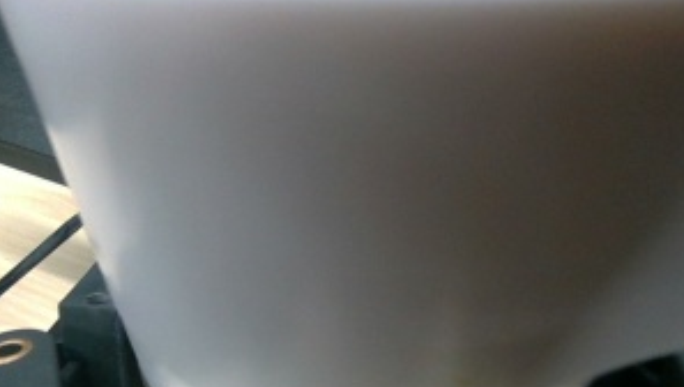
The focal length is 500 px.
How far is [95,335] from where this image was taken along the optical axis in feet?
0.231

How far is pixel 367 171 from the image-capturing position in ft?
0.131

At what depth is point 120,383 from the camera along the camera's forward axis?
2.80 inches

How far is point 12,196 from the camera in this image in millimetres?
467

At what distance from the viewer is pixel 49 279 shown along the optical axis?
1.288 ft

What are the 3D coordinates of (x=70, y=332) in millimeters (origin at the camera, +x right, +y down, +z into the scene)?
(-41, 21, 70)

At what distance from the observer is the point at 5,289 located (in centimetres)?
37.8

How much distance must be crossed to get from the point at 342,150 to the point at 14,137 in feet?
0.651

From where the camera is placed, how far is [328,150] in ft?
0.129

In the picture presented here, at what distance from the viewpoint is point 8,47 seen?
250 millimetres

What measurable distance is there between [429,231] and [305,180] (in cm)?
1.1

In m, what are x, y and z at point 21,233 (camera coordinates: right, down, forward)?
(-0.295, 0.037, 0.430)

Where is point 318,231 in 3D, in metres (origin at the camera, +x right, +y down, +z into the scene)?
(-0.002, 0.003, 0.043)

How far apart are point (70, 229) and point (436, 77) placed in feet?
1.582

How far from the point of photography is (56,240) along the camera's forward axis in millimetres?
427
